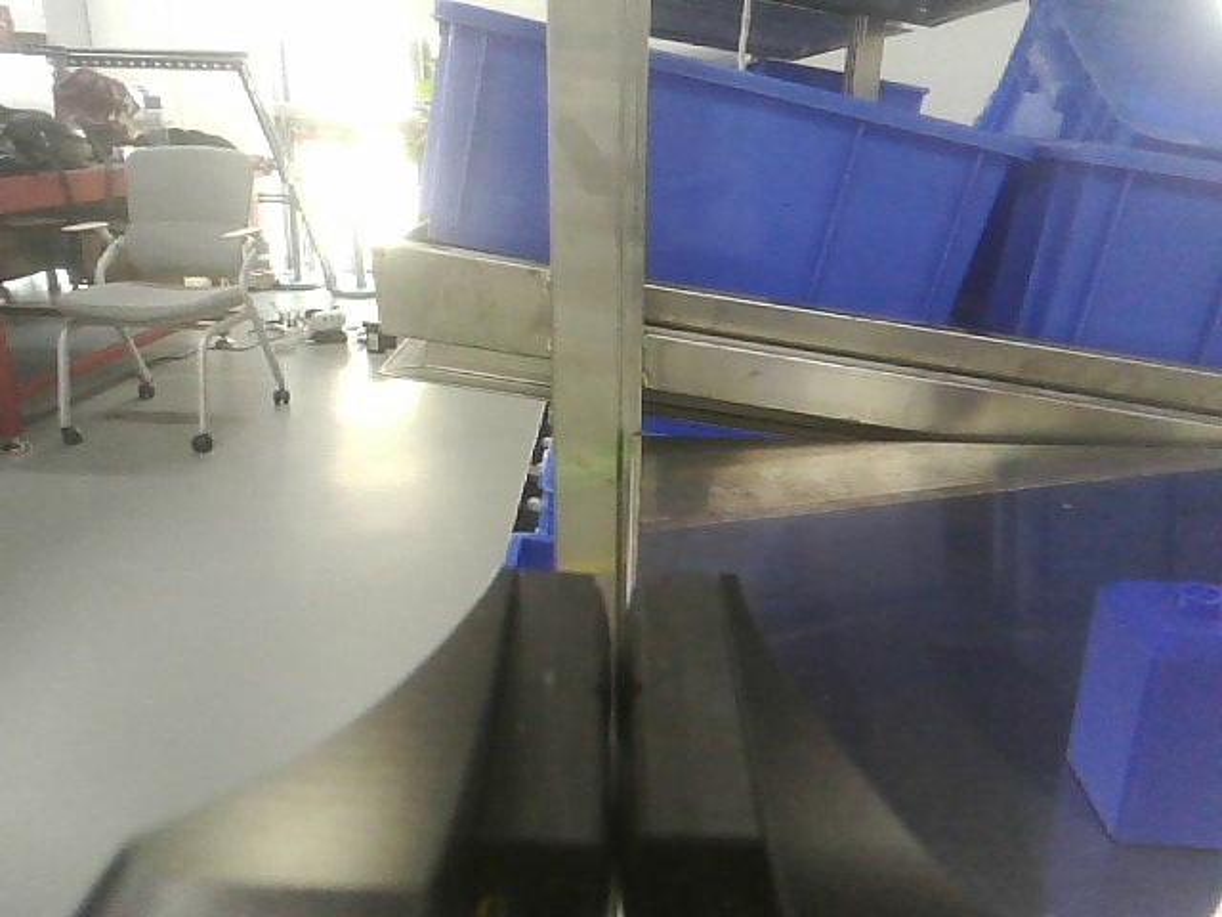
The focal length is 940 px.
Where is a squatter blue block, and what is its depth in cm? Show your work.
Pixel: (1148, 721)
Edge pixels: (1145, 583), (1145, 843)
Apparent size = 843 - 583 = 260 px
Actual size: about 7.9 cm
Depth = focal length * actual size / apparent size = 940 * 7.9 / 260 = 28.6 cm
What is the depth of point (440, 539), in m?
2.068
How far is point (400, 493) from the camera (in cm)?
230.7
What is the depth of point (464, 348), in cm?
69.2
